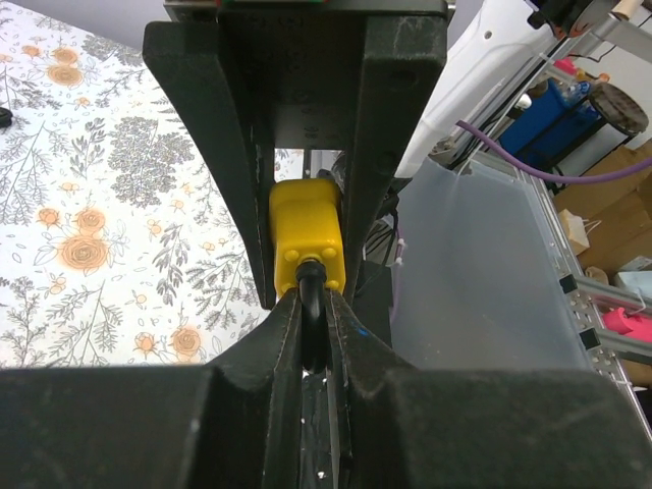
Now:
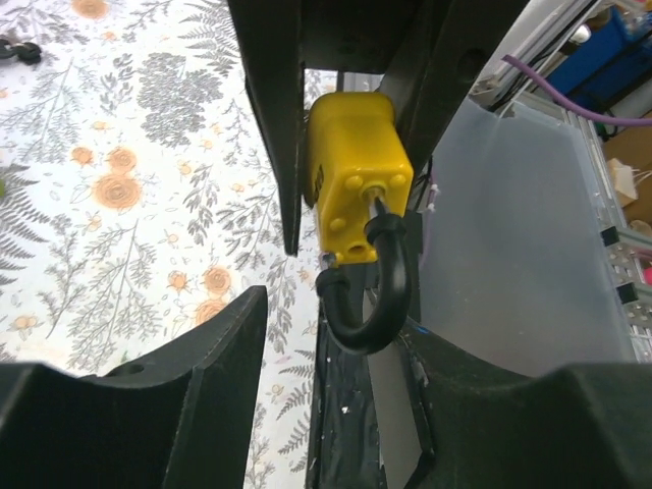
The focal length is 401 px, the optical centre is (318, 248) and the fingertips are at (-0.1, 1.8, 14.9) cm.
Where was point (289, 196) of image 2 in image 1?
[256, 262]
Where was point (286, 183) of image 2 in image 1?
[252, 252]
